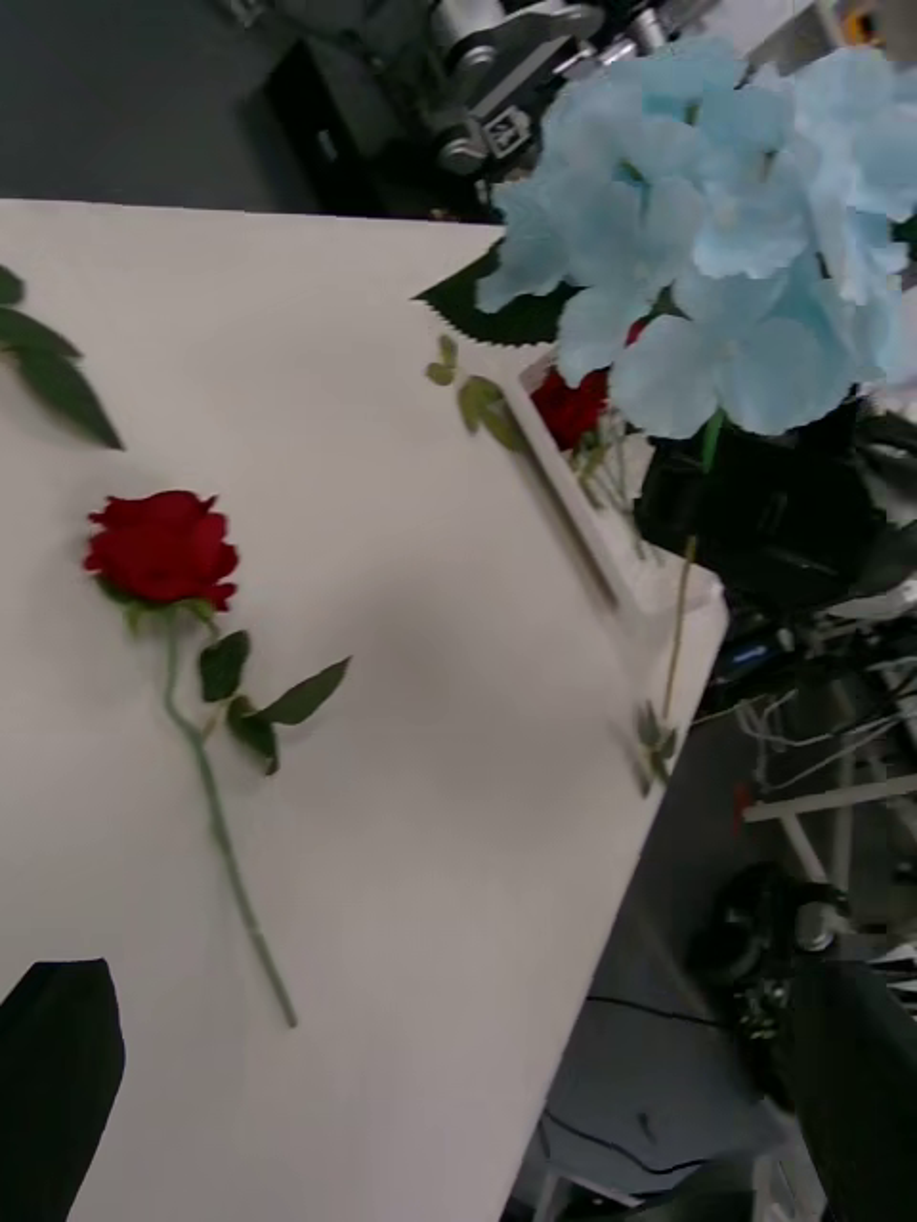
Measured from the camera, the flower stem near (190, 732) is 44 centimetres away.
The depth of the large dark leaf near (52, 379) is 43 centimetres.
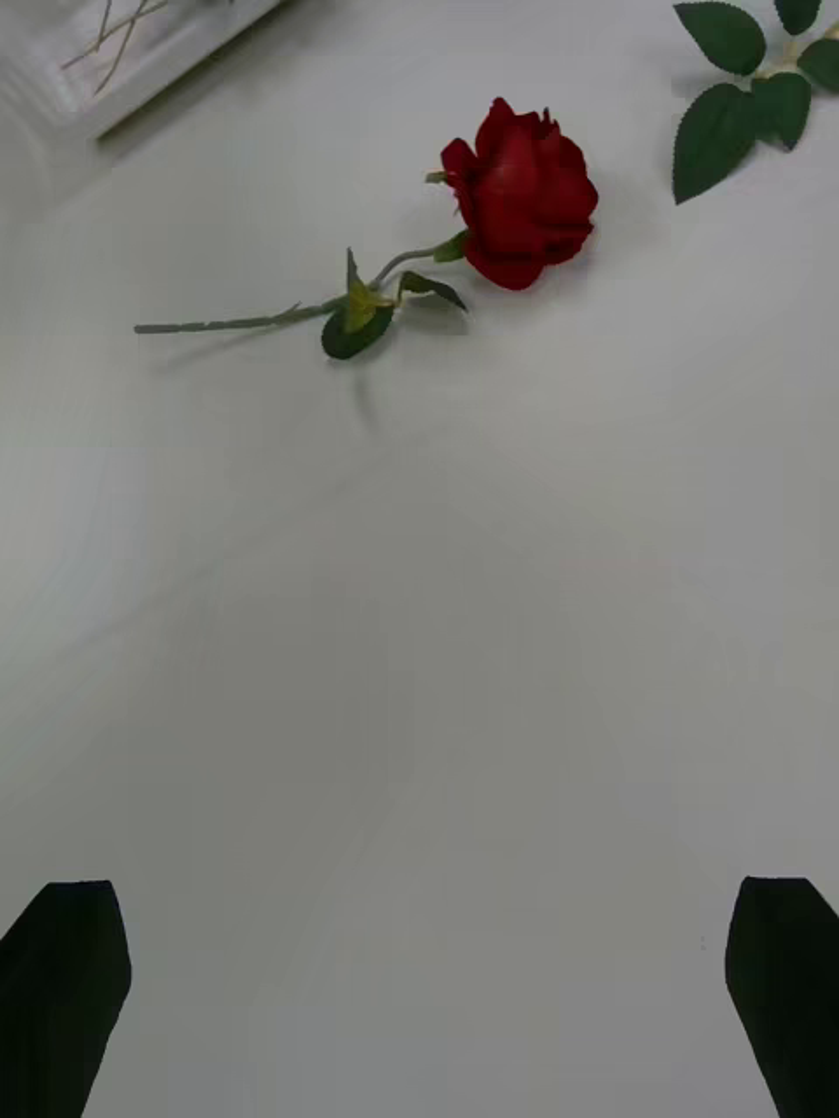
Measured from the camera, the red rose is 36 centimetres away.
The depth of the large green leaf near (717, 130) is 39 centimetres.
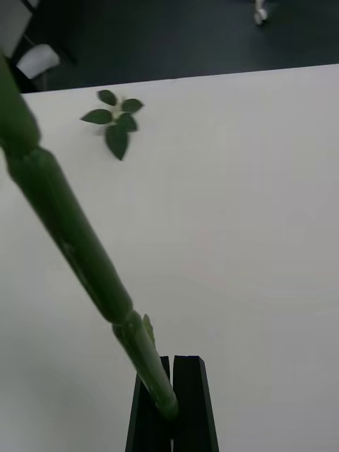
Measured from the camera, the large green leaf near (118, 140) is 49 centimetres away.
